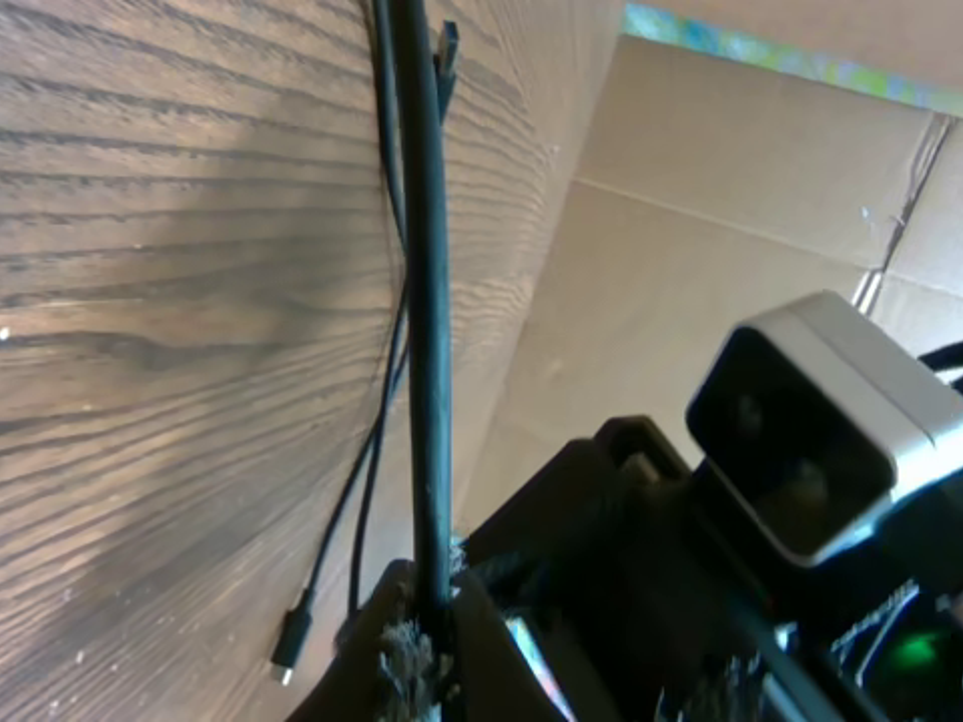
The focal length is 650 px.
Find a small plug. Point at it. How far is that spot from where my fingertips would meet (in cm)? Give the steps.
Where the fingertips would meet: pixel (432, 593), depth ~ 9.5 cm
Small plug: pixel (297, 622), depth ~ 30.0 cm
Forward = object depth - fingertip depth = 30.0 - 9.5 = 20.5 cm
Right of the fingertips ~ -6.4 cm
Down from the fingertips ~ 8.6 cm
Distance = sqrt(forward**2 + right**2 + down**2) = sqrt(20.5**2 + (-6.4)**2 + 8.6**2) = 23.1 cm
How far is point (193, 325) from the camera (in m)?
0.144
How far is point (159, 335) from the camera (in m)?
0.134
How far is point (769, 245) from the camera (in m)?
0.928
